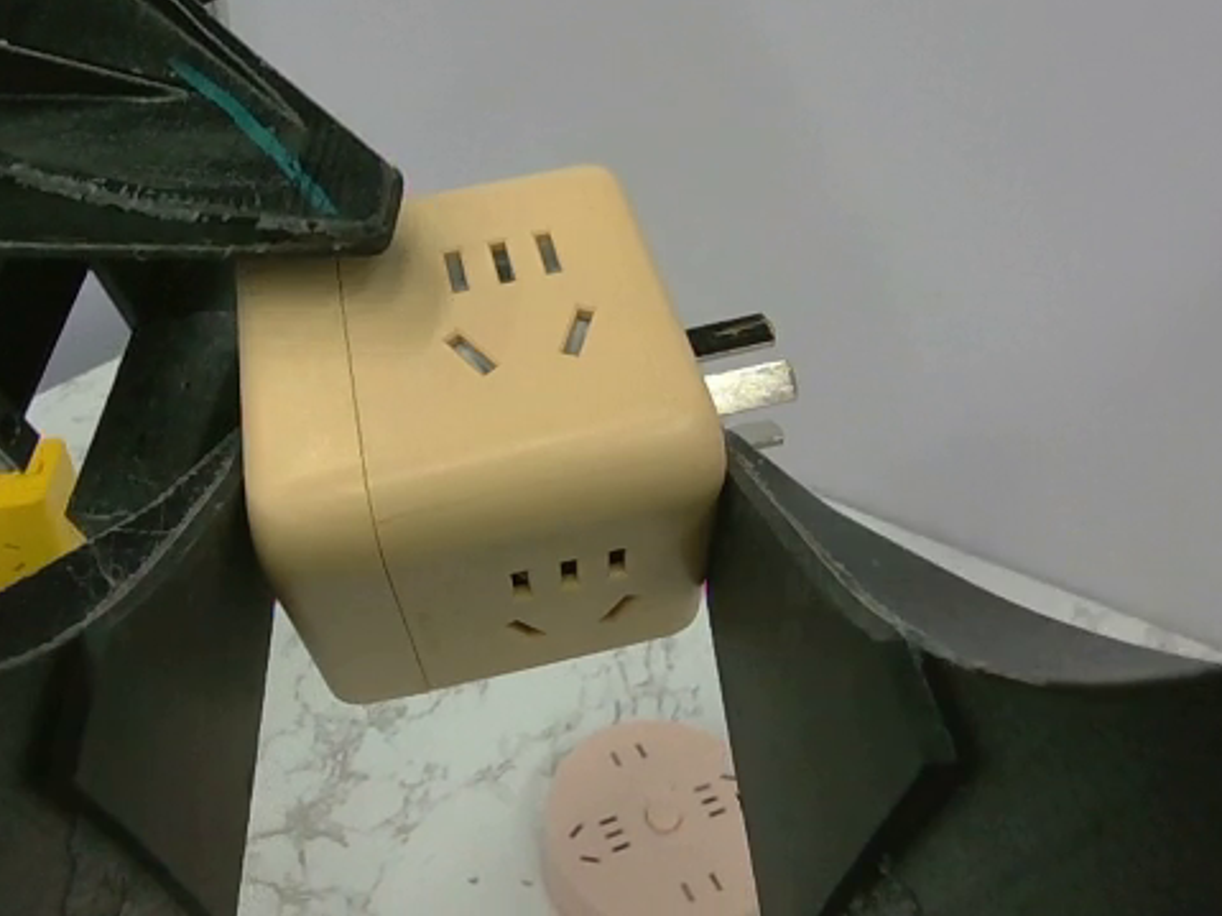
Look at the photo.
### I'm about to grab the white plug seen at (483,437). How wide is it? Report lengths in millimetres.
roughly 56 millimetres

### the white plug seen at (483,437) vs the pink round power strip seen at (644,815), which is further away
The pink round power strip is the more distant one.

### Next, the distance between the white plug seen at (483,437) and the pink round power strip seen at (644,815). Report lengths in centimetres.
About 36.9 centimetres, straight-line.

